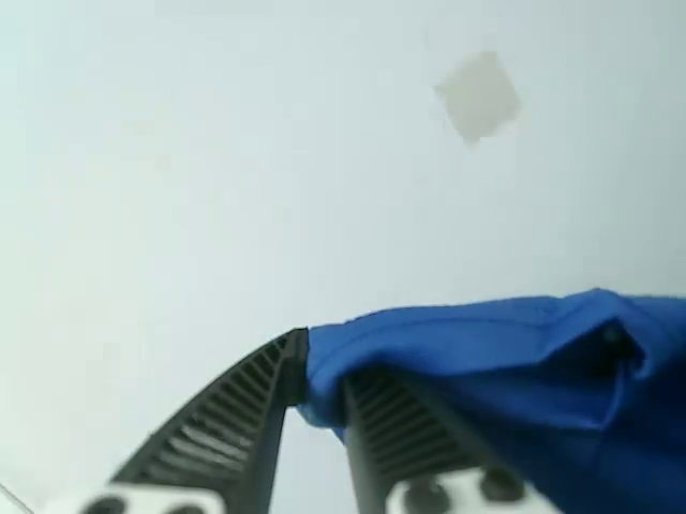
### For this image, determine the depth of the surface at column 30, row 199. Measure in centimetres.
40

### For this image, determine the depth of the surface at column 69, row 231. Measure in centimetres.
41

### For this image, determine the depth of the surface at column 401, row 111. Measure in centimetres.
40

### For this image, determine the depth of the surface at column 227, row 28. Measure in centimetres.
37

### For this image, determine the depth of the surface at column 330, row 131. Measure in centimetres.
40

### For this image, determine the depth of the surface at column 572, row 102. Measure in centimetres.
41

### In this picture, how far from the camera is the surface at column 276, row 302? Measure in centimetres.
44

